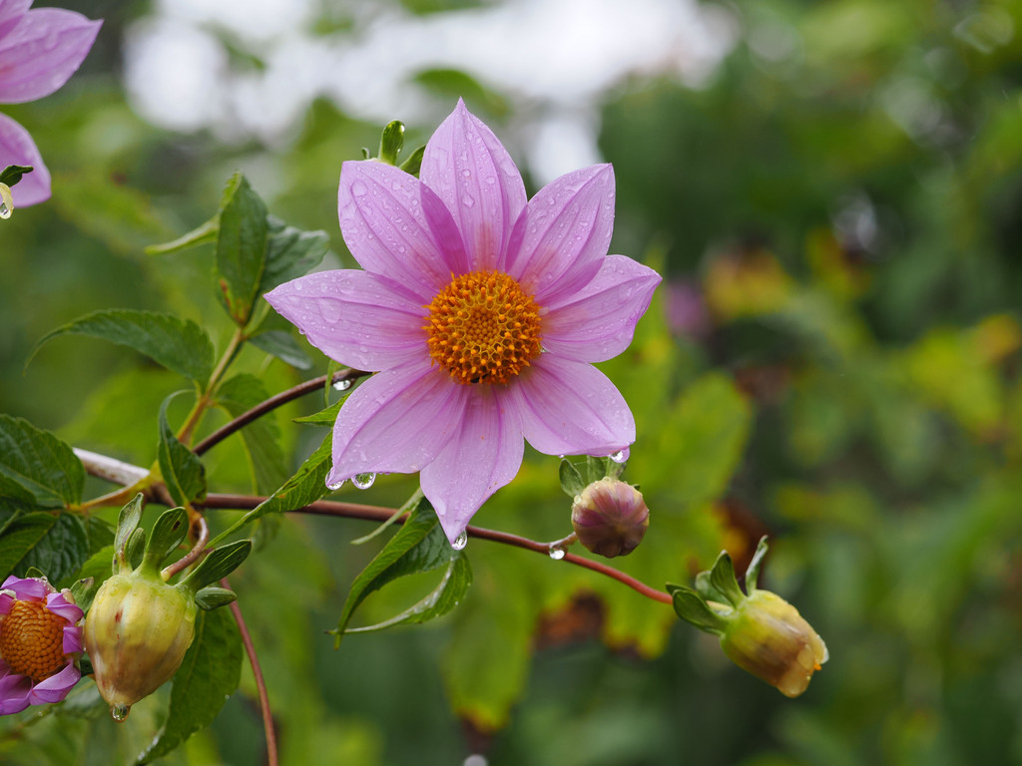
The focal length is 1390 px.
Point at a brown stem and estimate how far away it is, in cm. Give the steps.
Location: (473, 531)
Endpoints: (208, 495), (670, 596)
Size in pixels = √((670 − 208)² + (596 − 495)²) = 473 px
Real size ≈ 11.3 cm
Distance from the camera = focal length × real size / size in pixels = 1390 × 11.3 / 473 = 33.2 cm
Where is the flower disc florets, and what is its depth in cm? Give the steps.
Location: (483, 328)
Endpoints: (429, 310), (539, 345)
Size in pixels = √((539 − 429)² + (345 − 310)²) = 115 px
Real size ≈ 2.8 cm
Distance from the camera = focal length × real size / size in pixels = 1390 × 2.8 / 115 = 33.8 cm
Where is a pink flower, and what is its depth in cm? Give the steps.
Location: (472, 319)
Endpoints: (451, 540), (487, 129)
Size in pixels = √((487 − 451)² + (540 − 129)²) = 413 px
Real size ≈ 9.8 cm
Distance from the camera = focal length × real size / size in pixels = 1390 × 9.8 / 413 = 33.0 cm
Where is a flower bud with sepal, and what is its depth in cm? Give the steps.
Location: (754, 625)
Endpoints: (696, 578), (810, 674)
Size in pixels = √((810 − 696)² + (674 − 578)²) = 149 px
Real size ≈ 3.4 cm
Distance from the camera = focal length × real size / size in pixels = 1390 × 3.4 / 149 = 31.7 cm
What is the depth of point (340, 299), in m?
0.33
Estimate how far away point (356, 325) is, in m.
0.33
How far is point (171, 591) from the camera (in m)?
0.29
